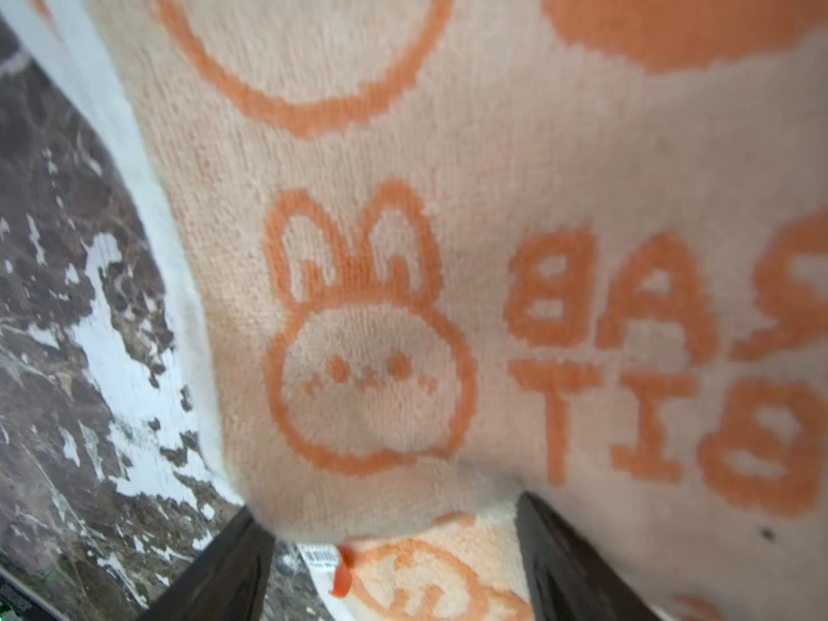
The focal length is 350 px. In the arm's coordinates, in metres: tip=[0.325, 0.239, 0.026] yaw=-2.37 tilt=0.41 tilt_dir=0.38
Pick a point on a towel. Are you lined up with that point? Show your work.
Towel: pixel (517, 234)
Going straight down, the gripper lands at: (392, 510)
Gap right in the image: about 0.025 m
Gap up in the image: about 0.070 m
Image right, in the arm's axes = (cos(yaw), sin(yaw)) = (cos(-2.37), sin(-2.37)) = (-0.717, -0.697)
Image up, in the arm's axes = (-sin(yaw), cos(yaw)) = (0.697, -0.717)
Move = gap right * image right + gap up * image up = 0.025 * (-0.717, -0.697) + 0.070 * (0.697, -0.717) = (0.031, -0.068) m
New position = tip + move = (0.325, 0.239) + (0.031, -0.068) = (0.356, 0.171) m
Distance to move = sqrt(0.031^2 + (-0.068)^2) = 0.075 m
Lined up (within 0.02 m)? 0.075 >= 0.02, so no
